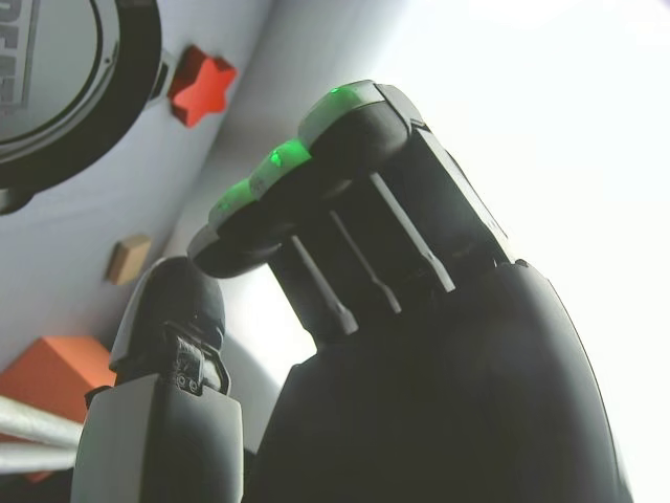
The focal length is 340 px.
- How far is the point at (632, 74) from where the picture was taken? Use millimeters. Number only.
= 270
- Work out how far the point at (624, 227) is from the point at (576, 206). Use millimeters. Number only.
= 48
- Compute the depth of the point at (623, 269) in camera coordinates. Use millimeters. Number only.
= 346
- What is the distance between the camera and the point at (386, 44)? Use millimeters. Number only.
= 301
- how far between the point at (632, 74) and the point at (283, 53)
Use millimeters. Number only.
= 296
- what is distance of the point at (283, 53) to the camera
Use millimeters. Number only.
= 318
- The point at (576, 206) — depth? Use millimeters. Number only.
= 333
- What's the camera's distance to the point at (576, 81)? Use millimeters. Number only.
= 285
